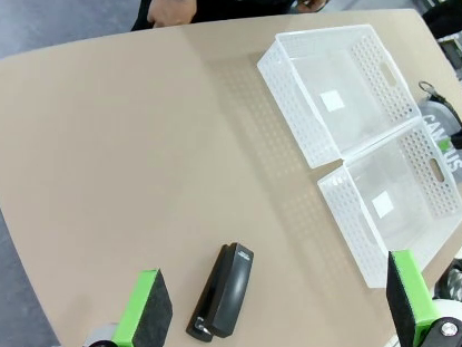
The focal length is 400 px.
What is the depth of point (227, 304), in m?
0.415
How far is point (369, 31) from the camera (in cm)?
75.9
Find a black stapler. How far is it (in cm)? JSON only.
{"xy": [219, 302], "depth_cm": 41.3}
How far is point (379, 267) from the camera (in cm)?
56.8
